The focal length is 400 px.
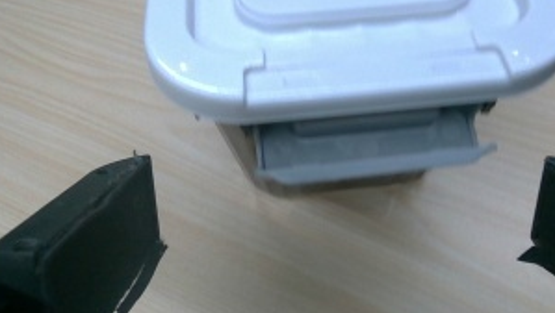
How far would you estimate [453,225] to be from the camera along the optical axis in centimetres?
24.5

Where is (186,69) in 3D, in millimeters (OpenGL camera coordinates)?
(-30, 29, -135)

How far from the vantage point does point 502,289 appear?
0.224 meters

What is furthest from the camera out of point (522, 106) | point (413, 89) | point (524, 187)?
point (522, 106)

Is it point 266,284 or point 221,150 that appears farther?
point 221,150

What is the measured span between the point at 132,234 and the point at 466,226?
221 mm

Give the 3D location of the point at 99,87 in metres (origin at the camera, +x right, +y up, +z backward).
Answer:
(-0.137, 0.053, -0.320)

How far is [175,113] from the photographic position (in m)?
0.303

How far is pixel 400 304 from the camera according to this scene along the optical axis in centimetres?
22.6

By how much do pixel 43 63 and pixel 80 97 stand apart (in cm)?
5.3

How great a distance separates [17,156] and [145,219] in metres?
0.261

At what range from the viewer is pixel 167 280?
9.58 inches

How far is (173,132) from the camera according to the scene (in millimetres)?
295

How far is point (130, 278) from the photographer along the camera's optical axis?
81 millimetres

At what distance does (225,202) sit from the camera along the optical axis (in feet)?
0.869

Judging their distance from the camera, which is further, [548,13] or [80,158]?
[80,158]

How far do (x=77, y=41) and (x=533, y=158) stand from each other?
366mm

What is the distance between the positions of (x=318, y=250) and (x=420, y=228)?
0.065 metres

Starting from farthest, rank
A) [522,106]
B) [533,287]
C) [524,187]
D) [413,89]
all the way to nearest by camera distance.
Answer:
[522,106] > [524,187] > [533,287] > [413,89]

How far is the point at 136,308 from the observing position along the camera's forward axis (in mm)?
237

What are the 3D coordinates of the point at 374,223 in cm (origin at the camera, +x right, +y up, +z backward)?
(6.1, -4.2, -24.9)

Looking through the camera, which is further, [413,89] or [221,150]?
[221,150]

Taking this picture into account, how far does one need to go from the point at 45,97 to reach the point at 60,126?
34 millimetres
